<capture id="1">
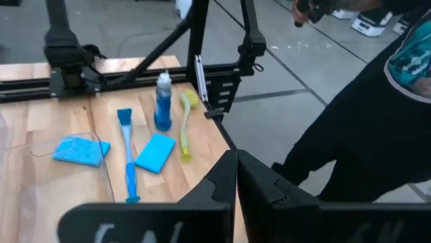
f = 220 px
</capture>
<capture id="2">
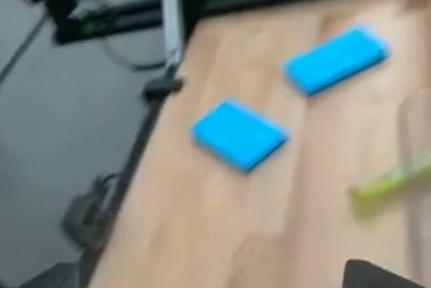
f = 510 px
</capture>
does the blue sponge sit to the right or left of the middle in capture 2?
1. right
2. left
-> 1. right
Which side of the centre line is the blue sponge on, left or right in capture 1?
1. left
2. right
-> 1. left
